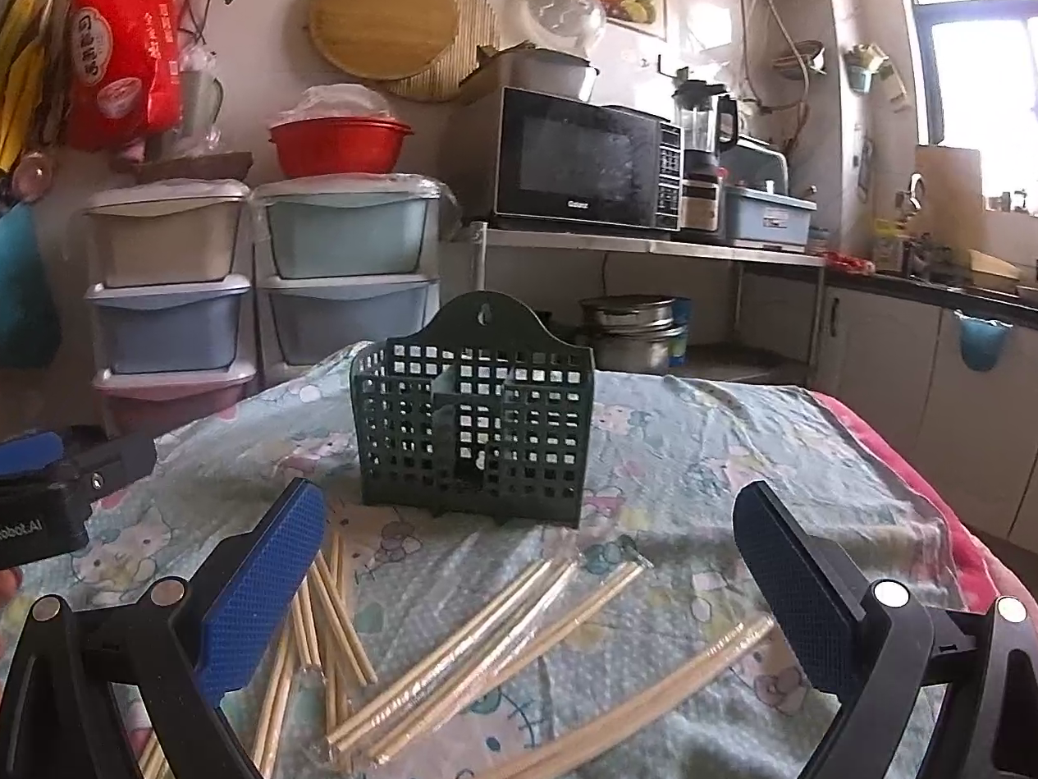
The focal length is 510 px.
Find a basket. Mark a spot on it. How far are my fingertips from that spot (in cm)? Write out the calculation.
Where the fingertips would meet: at (533, 486), depth ≈ 12.9 cm
Basket: at (473, 413), depth ≈ 35.2 cm
Ahead = object depth − fingertip depth = 35.2 − 12.9 = 22.3 cm
Right of the fingertips ≈ -4.1 cm
Down from the fingertips ≈ 1.0 cm
Total distance = √(ahead² + right² + down²) = √(22.3² + (-4.1)² + 1.0²) = 22.7 cm
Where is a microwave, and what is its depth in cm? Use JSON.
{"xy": [536, 157], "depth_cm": 93.2}
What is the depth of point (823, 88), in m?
1.519
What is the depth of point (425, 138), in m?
1.160
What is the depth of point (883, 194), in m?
1.602
